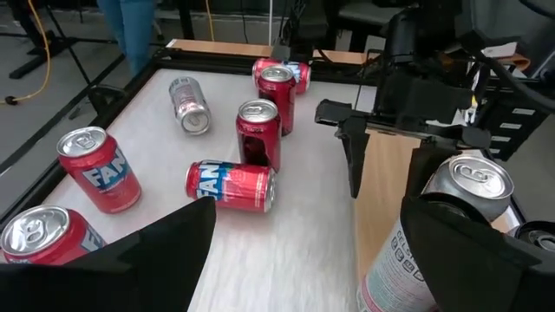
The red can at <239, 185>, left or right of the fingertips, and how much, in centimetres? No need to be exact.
Relative to the jaws, the side-to-side position of the red can at <239, 185> is 7 centimetres left.
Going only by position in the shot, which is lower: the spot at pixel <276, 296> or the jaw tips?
The spot at pixel <276, 296> is lower in the shot.
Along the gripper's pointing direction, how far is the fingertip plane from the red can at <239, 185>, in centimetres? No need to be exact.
The approach-axis offset between the TCP and the red can at <239, 185> is 25 centimetres.
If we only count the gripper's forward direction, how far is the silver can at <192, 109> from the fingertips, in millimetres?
The along-axis distance from the fingertips to the silver can at <192, 109> works out to 398 millimetres.
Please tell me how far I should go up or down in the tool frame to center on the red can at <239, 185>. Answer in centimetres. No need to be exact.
For the arm to point straight at the red can at <239, 185>, its up/down shift in the gripper frame is 11 centimetres down.
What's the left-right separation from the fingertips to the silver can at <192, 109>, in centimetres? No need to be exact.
For the fingers to line up with the silver can at <192, 109>, the hand should shift 17 centimetres left.
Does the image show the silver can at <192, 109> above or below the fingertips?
The silver can at <192, 109> appears above the fingertips in the image.
